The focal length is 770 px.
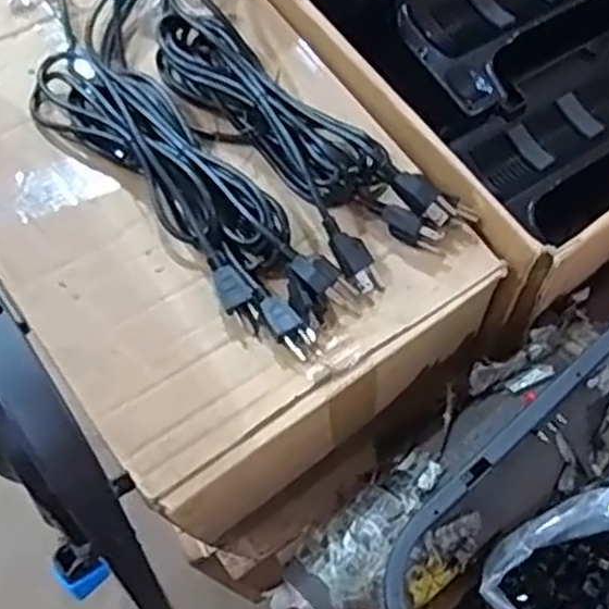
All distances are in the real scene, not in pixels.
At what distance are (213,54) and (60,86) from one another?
13.7cm

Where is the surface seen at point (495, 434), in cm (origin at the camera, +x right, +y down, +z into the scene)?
(15.3, 10.4, 59.8)

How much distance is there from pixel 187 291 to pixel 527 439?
303 mm

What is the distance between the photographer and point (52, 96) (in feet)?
2.342

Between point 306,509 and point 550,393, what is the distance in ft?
1.053

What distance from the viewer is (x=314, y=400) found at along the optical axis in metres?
0.586

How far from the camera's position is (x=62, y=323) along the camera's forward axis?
0.632 m

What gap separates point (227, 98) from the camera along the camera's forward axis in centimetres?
69.5

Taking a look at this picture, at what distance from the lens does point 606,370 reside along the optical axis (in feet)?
2.084

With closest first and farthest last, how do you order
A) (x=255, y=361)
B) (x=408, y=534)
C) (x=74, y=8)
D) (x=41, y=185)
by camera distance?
(x=408, y=534)
(x=255, y=361)
(x=41, y=185)
(x=74, y=8)

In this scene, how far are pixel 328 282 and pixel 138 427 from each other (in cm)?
18.4

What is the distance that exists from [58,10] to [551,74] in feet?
1.622

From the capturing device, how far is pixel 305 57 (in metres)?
0.738

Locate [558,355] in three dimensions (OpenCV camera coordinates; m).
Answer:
(0.221, 0.044, 0.648)

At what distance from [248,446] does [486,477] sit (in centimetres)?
18.9

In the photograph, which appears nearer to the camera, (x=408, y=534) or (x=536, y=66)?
(x=408, y=534)

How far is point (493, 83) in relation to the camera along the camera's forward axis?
29.43 inches

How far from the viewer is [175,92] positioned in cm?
72.7

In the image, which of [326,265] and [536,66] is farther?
[536,66]

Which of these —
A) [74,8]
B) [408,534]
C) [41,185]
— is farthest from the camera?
[74,8]

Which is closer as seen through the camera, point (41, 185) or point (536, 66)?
point (41, 185)

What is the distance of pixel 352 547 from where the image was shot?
1.942 feet

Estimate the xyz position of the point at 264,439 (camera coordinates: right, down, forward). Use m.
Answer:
(-0.029, 0.102, 0.578)
